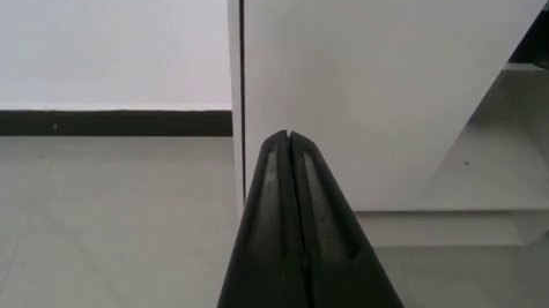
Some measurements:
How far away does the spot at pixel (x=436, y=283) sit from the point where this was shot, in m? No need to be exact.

Looks like 0.68m.

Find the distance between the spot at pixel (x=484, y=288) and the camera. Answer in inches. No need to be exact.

27in, roughly.

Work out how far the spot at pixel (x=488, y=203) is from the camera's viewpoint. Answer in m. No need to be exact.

About 0.61m.

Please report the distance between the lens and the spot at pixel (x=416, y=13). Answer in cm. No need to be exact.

Roughly 33cm from the viewpoint.

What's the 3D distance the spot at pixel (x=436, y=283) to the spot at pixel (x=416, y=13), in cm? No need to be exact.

I'd say 53cm.

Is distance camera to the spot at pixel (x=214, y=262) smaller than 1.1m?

Yes.

